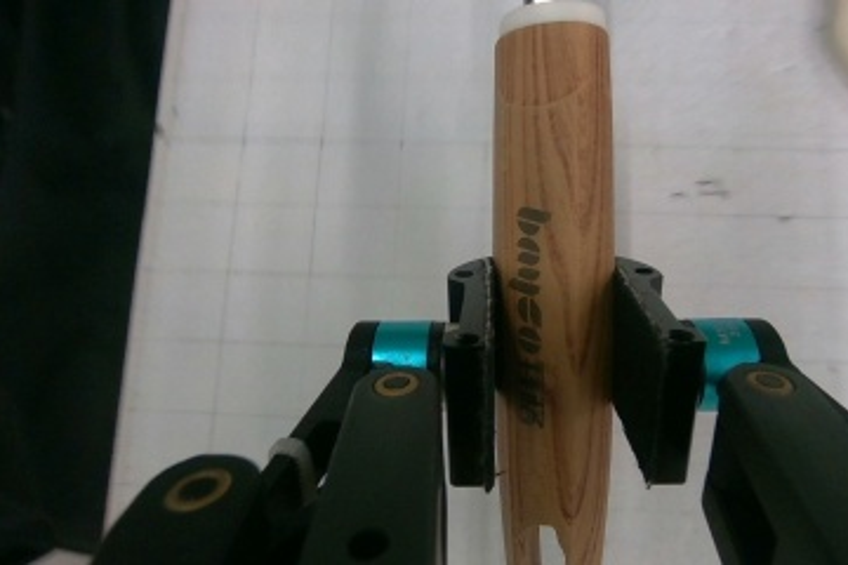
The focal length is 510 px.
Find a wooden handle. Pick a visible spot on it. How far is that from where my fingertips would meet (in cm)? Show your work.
Where the fingertips would meet: pixel (537, 311), depth: about 11.2 cm
Wooden handle: pixel (554, 210), depth: about 8.1 cm
Ahead = object depth - fingertip depth = 8.1 - 11.2 = -3.1 cm
Right of the fingertips: about 0.0 cm
Down from the fingertips: about -1.8 cm
Distance = sqrt(ahead^2 + right^2 + down^2) = sqrt((-3.1)^2 + 0.0^2 + (-1.8)^2) = 3.6 cm
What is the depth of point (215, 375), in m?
0.141
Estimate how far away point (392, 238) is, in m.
0.144
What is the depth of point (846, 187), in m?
0.141
